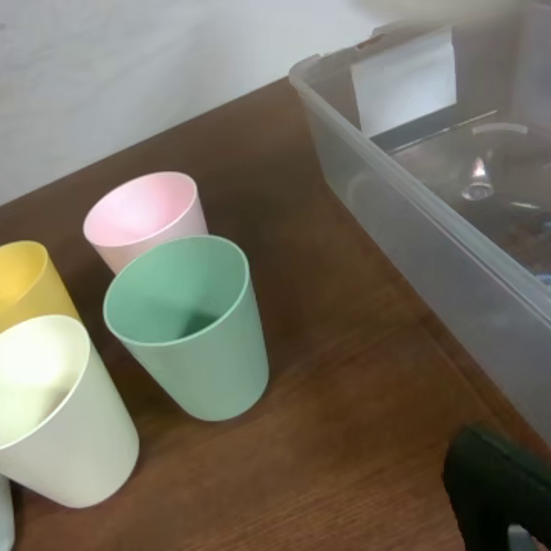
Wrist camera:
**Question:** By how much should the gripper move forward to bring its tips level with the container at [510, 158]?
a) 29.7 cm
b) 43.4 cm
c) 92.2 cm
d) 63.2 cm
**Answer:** a

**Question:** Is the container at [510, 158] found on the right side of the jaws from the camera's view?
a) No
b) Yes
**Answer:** b

